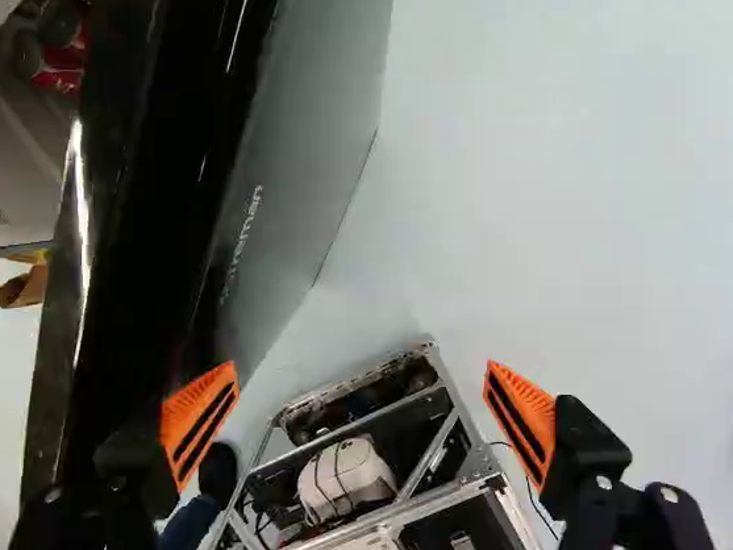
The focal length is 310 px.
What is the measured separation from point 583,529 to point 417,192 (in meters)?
0.844

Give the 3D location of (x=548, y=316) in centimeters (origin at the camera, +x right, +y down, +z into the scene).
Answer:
(53.9, 12.5, 94.0)

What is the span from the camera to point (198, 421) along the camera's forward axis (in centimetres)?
13.4

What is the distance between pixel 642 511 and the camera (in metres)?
0.097

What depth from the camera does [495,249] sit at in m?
0.901

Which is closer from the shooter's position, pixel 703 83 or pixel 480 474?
pixel 480 474

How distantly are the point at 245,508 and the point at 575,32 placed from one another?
4.347 feet

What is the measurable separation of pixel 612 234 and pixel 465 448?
2.464ft

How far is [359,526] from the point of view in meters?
0.430

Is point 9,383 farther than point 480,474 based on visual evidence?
Yes

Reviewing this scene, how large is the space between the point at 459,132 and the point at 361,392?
76.3 cm

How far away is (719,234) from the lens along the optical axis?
0.881m

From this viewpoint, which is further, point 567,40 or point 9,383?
point 9,383

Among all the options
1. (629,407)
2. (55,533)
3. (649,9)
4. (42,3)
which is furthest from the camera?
(629,407)

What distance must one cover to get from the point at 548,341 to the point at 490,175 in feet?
1.720

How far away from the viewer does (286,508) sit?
0.629 meters

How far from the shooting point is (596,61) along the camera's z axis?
0.807m

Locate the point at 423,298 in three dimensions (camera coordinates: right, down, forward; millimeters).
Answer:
(167, 70, 933)

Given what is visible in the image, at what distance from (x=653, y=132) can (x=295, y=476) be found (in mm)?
1213

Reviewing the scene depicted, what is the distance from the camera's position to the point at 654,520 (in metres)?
0.092

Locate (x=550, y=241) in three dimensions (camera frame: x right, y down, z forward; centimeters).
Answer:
(51.0, -9.0, 89.4)

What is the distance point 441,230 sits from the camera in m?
0.893

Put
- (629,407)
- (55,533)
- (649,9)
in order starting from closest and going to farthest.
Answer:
(55,533) → (649,9) → (629,407)
